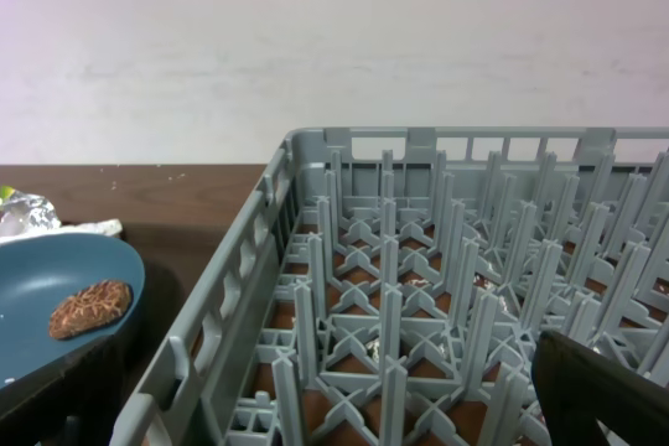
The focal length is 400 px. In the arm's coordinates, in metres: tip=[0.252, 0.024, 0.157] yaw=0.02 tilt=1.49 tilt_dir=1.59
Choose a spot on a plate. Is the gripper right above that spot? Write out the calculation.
Plate: at (21, 304)
Going straight down, the gripper lands: below the image
Error right in the image: about -0.283 m
Error up in the image: about 0.207 m
Image right, in the arm's axes = (cos(yaw), sin(yaw)) = (cos(0.02), sin(0.02)) = (1.000, 0.020)
Image up, in the arm's axes = (-sin(yaw), cos(yaw)) = (-0.020, 1.000)
Move = error right * image right + error up * image up = -0.283 * (1.000, 0.020) + 0.207 * (-0.020, 1.000) = (-0.287, 0.201) m
New position = tip + move = (0.252, 0.024) + (-0.287, 0.201) = (-0.035, 0.225) m
Length of the move = sqrt((-0.287)^2 + 0.201^2) = 0.350 m
Lined up (within 0.02 m)? 0.350 >= 0.02, so no
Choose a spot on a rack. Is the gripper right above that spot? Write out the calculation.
Rack: at (432, 309)
Going straight down, the gripper lands: below the image
Error right in the image: about 0.074 m
Error up in the image: about 0.181 m
Image right, in the arm's axes = (cos(yaw), sin(yaw)) = (cos(0.02), sin(0.02)) = (1.000, 0.020)
Image up, in the arm's axes = (-sin(yaw), cos(yaw)) = (-0.020, 1.000)
Move = error right * image right + error up * image up = 0.074 * (1.000, 0.020) + 0.181 * (-0.020, 1.000) = (0.070, 0.182) m
New position = tip + move = (0.252, 0.024) + (0.070, 0.182) = (0.322, 0.206) m
Length of the move = sqrt(0.070^2 + 0.182^2) = 0.195 m
Lined up (within 0.02 m)? 0.195 >= 0.02, so no
